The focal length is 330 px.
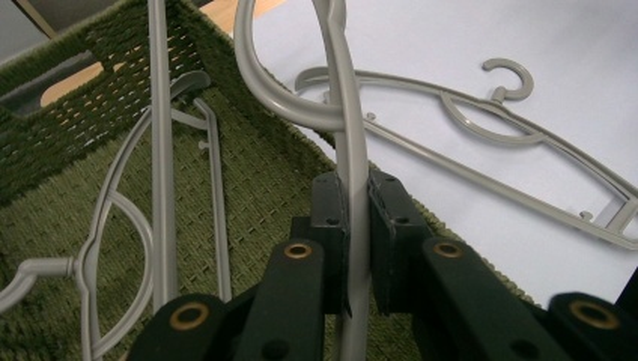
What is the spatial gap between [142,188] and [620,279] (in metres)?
0.450

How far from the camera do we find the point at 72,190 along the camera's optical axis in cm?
31.5

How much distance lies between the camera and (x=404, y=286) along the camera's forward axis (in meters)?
0.078

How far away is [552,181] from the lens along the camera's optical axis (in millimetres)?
333

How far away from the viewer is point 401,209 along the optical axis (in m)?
0.082

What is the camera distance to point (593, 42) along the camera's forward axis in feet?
1.391

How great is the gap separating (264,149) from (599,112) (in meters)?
0.385

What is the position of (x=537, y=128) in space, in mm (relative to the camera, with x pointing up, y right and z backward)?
(56, 235, -349)

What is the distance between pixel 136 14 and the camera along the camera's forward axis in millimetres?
282

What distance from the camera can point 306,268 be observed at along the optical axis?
6.7 centimetres

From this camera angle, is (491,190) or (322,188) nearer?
(322,188)

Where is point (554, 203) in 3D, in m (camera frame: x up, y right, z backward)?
(-0.023, 0.233, -0.322)

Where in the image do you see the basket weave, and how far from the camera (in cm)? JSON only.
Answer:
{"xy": [249, 187], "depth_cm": 31.8}

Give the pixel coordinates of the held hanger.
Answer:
(349, 136)

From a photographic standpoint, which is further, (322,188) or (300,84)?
(300,84)

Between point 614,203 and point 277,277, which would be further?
point 614,203

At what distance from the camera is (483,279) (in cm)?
6.2

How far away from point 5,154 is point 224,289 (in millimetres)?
228

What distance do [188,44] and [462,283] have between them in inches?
13.87
